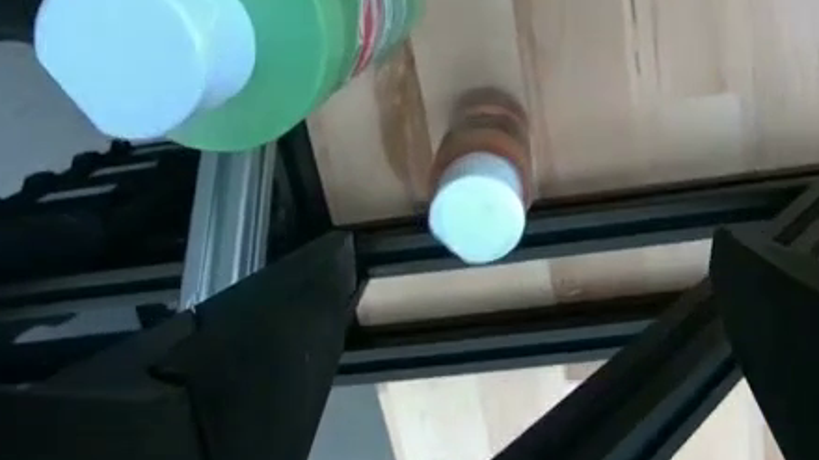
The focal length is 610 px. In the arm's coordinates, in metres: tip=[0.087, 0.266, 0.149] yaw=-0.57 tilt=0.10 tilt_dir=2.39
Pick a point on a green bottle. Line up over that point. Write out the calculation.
Green bottle: at (242, 15)
Going straight down, the gripper lands at: (556, 83)
Error right in the picture ≈ -0.058 m
Error up in the picture ≈ 0.042 m
Picture right, in the arm's axes = (cos(yaw), sin(yaw)) = (cos(-0.57), sin(-0.57)) = (0.842, -0.540)
Picture up, in the arm's axes = (-sin(yaw), cos(yaw)) = (0.540, 0.842)
Move = error right * picture right + error up * picture up = -0.058 * (0.842, -0.540) + 0.042 * (0.540, 0.842) = (-0.026, 0.067) m
Target = tip + move = (0.087, 0.266) + (-0.026, 0.067) = (0.061, 0.333) m
Length of the move = sqrt((-0.026)^2 + 0.067^2) = 0.072 m
Lined up before moving (within 0.02 m)? 0.072 >= 0.02, so no
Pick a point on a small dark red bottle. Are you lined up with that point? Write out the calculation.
Small dark red bottle: at (479, 183)
Going straight down, the gripper lands at: (556, 83)
Error right in the picture ≈ -0.020 m
Error up in the picture ≈ -0.007 m
Picture right, in the arm's axes = (cos(yaw), sin(yaw)) = (cos(-0.57), sin(-0.57)) = (0.842, -0.540)
Picture up, in the arm's axes = (-sin(yaw), cos(yaw)) = (0.540, 0.842)
Move = error right * picture right + error up * picture up = -0.020 * (0.842, -0.540) + (-0.007) * (0.540, 0.842) = (-0.021, 0.005) m
Target = tip + move = (0.087, 0.266) + (-0.021, 0.005) = (0.066, 0.271) m
Length of the move = sqrt((-0.021)^2 + 0.005^2) = 0.022 m
Lined up (within 0.02 m)? 0.022 >= 0.02, so no
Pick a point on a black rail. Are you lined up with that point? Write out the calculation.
Black rail: at (643, 228)
Going straight down, the gripper lands at: (556, 83)
Error right in the picture ≈ 0.039 m
Error up in the picture ≈ -0.059 m
Picture right, in the arm's axes = (cos(yaw), sin(yaw)) = (cos(-0.57), sin(-0.57)) = (0.842, -0.540)
Picture up, in the arm's axes = (-sin(yaw), cos(yaw)) = (0.540, 0.842)
Move = error right * picture right + error up * picture up = 0.039 * (0.842, -0.540) + (-0.059) * (0.540, 0.842) = (0.001, -0.071) m
Target = tip + move = (0.087, 0.266) + (0.001, -0.071) = (0.088, 0.195) m
Length of the move = sqrt(0.001^2 + (-0.071)^2) = 0.071 m
Lined up (within 0.02 m)? 0.071 >= 0.02, so no
